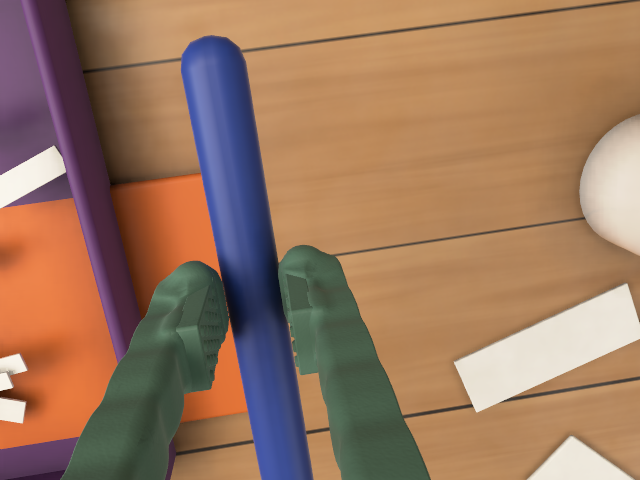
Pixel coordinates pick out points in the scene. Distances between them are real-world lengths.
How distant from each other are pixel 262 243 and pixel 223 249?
0.038ft

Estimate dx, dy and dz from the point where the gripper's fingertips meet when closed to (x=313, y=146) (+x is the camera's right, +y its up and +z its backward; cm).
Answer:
(1.6, 7.8, -19.3)

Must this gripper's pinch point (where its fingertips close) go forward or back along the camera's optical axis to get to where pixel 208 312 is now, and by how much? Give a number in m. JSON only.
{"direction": "back", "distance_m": 0.025}

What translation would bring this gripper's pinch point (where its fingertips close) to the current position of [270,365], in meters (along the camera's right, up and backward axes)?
(0.005, -0.022, -0.003)

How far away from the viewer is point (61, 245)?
361 mm

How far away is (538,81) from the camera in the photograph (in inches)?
14.39

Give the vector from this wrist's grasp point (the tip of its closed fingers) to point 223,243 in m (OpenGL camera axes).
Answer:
(-0.008, 0.016, 0.008)

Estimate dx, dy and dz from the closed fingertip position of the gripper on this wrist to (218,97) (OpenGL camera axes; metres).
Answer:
(-0.007, 0.055, 0.022)

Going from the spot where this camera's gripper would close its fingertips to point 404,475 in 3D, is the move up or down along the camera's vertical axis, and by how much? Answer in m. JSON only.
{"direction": "down", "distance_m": 0.017}

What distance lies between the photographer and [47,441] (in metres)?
0.403

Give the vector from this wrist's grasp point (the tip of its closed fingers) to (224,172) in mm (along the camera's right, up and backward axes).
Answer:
(-6, 36, 16)

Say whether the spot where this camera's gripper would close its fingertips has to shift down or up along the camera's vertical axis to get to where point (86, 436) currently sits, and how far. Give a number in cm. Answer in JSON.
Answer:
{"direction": "down", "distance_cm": 1.8}

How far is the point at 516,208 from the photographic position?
0.391 metres

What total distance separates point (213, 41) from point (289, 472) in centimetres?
13.7

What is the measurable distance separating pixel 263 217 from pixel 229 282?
0.022 metres

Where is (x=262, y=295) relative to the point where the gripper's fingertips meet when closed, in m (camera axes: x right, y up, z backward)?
(0.003, 0.000, 0.004)

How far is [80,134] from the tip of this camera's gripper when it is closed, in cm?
20.0

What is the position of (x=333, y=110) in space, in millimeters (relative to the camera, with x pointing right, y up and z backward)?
(9, 83, -359)

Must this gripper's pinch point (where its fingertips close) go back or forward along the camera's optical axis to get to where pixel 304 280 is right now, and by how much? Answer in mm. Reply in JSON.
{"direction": "back", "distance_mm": 18}

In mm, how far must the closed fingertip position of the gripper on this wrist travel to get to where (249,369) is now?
24
